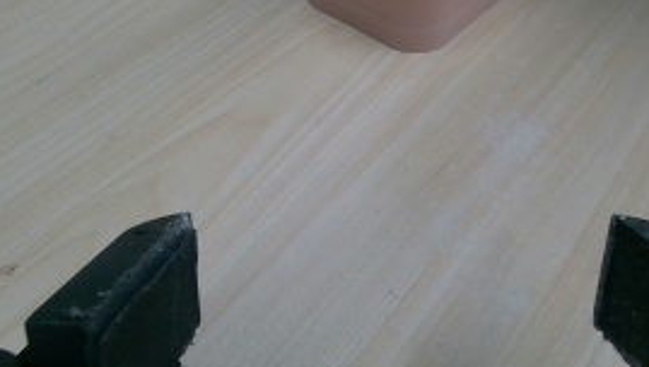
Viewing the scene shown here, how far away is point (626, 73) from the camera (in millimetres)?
241

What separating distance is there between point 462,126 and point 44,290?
0.574ft

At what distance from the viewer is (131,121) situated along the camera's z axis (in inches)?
9.32

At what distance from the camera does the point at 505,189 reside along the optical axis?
0.671 ft

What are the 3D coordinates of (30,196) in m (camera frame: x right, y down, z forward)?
(-0.117, 0.006, 0.213)

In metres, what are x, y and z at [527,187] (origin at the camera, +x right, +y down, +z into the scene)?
(0.081, 0.002, 0.204)

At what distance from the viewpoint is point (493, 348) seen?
0.166 meters

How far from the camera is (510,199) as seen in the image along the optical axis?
0.202 metres

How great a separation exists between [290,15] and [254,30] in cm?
2.1

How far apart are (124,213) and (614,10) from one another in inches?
10.26

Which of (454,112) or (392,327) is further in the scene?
(454,112)

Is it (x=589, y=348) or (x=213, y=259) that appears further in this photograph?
(x=213, y=259)

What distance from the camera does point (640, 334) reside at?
0.083m

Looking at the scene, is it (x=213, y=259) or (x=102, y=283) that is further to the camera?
(x=213, y=259)

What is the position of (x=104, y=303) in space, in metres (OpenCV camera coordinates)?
(-0.028, 0.015, 0.067)

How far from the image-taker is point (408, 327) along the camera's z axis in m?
0.172

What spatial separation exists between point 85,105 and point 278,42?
0.095m

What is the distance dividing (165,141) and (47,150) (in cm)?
5.0

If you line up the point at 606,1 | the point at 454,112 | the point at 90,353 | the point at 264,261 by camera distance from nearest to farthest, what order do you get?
the point at 90,353 < the point at 264,261 < the point at 454,112 < the point at 606,1

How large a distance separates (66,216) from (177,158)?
1.88 inches

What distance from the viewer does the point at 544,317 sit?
17.1cm

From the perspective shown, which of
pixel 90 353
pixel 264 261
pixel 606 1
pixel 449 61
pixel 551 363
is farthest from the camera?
pixel 606 1

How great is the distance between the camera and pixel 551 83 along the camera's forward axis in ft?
0.787
